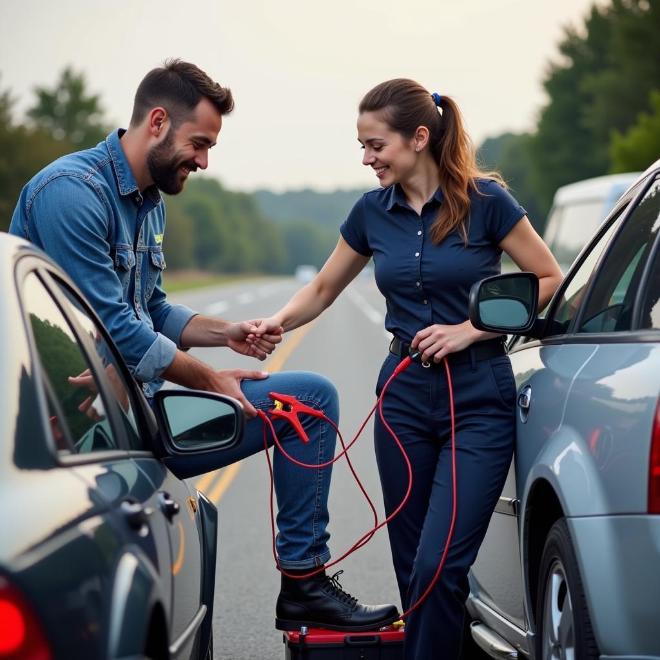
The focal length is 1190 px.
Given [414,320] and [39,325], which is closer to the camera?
[39,325]

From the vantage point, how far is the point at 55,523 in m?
1.92

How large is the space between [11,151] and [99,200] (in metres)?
74.4

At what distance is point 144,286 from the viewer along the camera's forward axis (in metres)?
4.37

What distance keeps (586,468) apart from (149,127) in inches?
86.1

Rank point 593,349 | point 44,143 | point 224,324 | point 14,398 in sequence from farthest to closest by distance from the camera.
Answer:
point 44,143, point 224,324, point 593,349, point 14,398

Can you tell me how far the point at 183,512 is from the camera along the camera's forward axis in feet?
10.7

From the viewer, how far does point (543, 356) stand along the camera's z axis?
150 inches

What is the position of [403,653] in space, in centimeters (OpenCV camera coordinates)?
(25, 107, 394)

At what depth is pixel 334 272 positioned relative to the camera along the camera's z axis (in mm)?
4684

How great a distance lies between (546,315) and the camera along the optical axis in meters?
4.08

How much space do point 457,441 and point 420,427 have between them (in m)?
0.17

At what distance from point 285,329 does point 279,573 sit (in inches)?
88.5

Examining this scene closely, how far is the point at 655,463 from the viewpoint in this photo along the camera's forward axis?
2.56 metres

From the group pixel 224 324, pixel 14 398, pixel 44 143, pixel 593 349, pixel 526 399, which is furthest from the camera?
pixel 44 143

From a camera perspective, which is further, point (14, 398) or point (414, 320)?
point (414, 320)

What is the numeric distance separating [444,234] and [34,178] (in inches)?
54.7

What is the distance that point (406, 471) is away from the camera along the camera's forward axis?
4172 millimetres

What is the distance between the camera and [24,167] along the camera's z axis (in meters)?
76.4

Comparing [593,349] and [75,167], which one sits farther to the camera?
[75,167]

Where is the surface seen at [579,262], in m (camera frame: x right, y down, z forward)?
(0.83, -0.22, 3.93)

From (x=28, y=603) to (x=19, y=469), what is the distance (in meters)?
0.30

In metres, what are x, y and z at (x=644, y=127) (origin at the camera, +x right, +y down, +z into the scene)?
(13.89, -8.91, 52.31)
